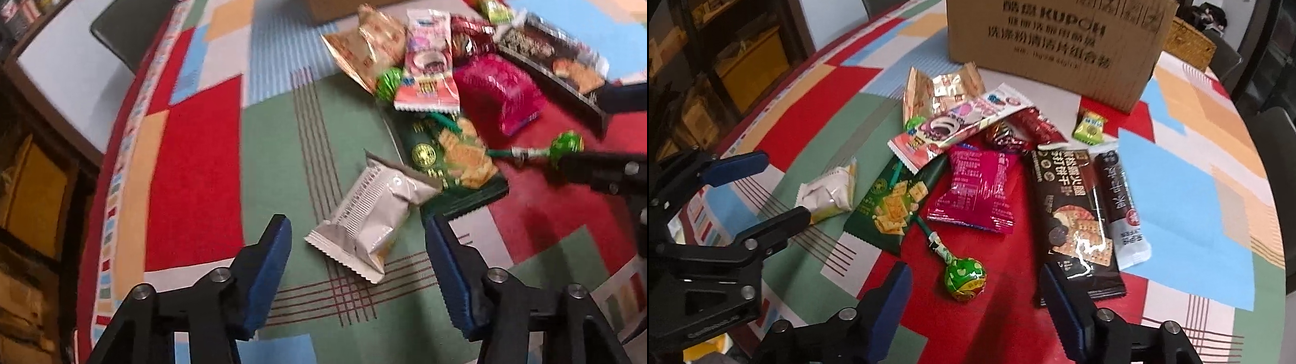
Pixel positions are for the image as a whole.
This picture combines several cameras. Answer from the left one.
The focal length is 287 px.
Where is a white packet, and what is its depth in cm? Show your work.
Position in the image: (374, 217)
Edge pixels: (340, 263), (404, 165)
Size in pixels = √((404 - 340)² + (263 - 165)²) = 117 px
Real size ≈ 6.0 cm
Distance = focal length × real size / size in pixels = 287 × 6.0 / 117 = 14.7 cm
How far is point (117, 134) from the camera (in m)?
0.262
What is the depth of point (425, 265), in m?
0.137
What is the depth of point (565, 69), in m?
0.174
